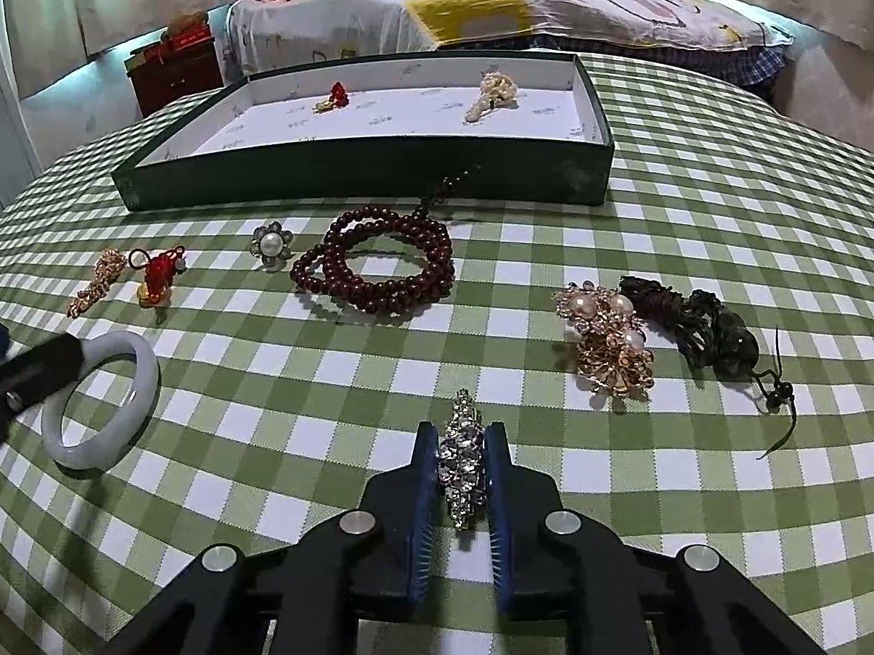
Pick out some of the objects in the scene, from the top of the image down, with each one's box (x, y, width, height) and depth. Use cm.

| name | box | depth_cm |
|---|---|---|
| dark red bead bracelet | [291, 205, 163, 111] | 18.6 |
| pearl gold brooch | [249, 221, 44, 48] | 19.1 |
| red gold pendant | [128, 245, 58, 63] | 18.6 |
| gold brooch | [67, 248, 59, 70] | 20.2 |
| pearl gold brooch | [554, 281, 100, 116] | 14.2 |

